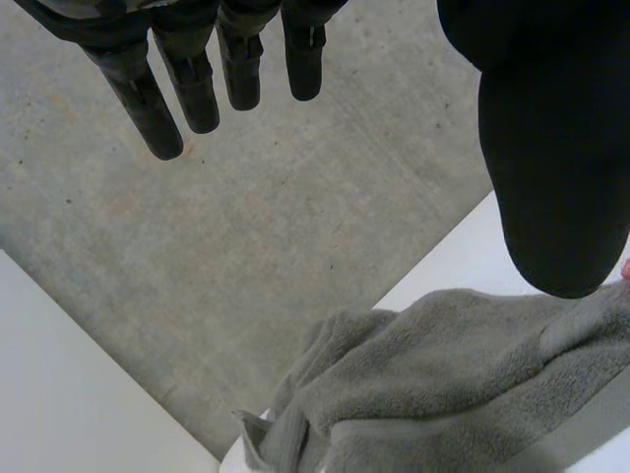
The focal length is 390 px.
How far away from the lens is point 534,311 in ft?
1.05

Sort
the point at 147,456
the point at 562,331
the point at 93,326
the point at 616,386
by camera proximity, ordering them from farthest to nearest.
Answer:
the point at 93,326
the point at 147,456
the point at 562,331
the point at 616,386

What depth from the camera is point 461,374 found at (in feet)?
0.99

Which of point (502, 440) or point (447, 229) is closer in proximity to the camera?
point (502, 440)

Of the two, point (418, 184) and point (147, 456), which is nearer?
point (147, 456)

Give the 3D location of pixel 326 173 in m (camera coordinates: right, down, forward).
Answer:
(0.018, -0.112, 0.659)

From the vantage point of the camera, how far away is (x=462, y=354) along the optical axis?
32.3 centimetres

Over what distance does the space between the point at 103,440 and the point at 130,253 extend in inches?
10.83

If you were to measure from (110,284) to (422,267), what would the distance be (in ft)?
1.68

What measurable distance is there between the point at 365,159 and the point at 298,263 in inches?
8.38

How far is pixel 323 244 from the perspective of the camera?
66.1 centimetres

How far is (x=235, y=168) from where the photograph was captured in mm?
641

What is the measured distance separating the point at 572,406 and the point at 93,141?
692mm

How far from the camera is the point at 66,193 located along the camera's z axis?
0.61 metres

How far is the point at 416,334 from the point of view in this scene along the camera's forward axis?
360mm

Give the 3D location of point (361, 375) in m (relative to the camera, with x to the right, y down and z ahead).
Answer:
(0.041, 0.122, 0.345)

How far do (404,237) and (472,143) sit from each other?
211 mm

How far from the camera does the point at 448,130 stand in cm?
68.1

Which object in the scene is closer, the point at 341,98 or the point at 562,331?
the point at 562,331

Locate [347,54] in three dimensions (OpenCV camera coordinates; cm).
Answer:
(5.5, -31.7, 65.9)

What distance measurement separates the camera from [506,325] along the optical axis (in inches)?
12.90

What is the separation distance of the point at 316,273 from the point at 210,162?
0.840 feet

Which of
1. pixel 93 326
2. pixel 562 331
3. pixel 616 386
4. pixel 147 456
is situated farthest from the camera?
pixel 93 326
